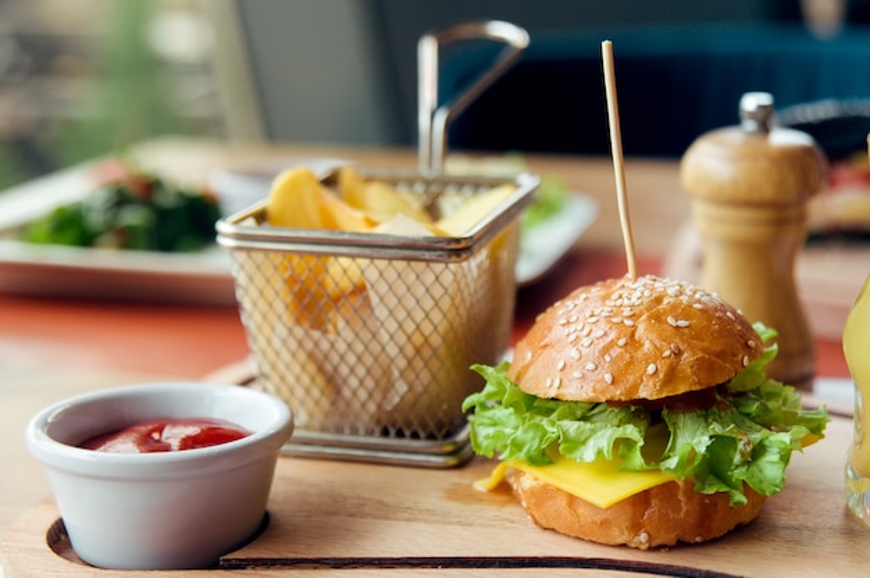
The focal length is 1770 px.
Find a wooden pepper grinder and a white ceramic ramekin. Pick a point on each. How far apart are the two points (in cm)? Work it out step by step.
Wooden pepper grinder: pixel (758, 224), depth ≈ 65.3 cm
White ceramic ramekin: pixel (159, 482), depth ≈ 52.9 cm
Difference across the image ≈ 21.8 cm
Depth difference = 65.3 - 52.9 = 12.4 cm
Distance = √(difference across the image² + depth difference²) = √(21.8² + 12.4²) = 25.1 cm
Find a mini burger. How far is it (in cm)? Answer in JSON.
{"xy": [641, 414], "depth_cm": 55.4}
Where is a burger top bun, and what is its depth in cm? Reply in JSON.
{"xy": [633, 342], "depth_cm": 54.8}
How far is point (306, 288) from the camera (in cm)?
61.5
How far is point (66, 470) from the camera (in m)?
0.532
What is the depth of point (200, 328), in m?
0.805
